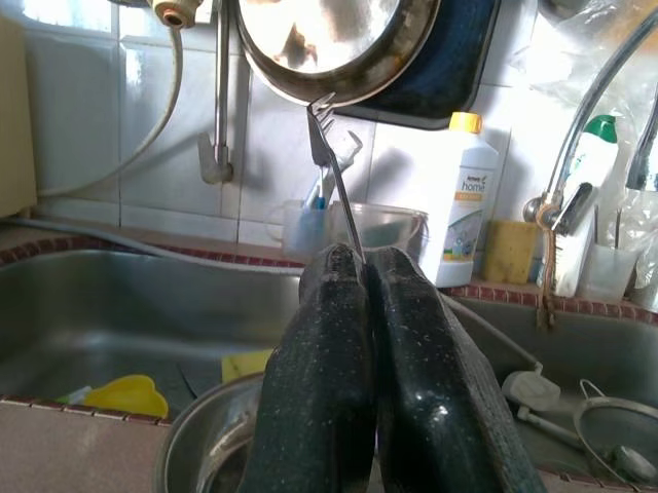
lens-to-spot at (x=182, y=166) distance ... 63 cm
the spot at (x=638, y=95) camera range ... 52 cm
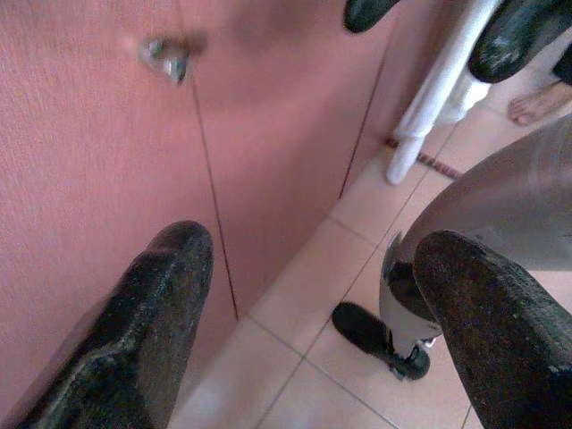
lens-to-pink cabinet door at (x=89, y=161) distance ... 21 cm
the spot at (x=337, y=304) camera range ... 78 cm
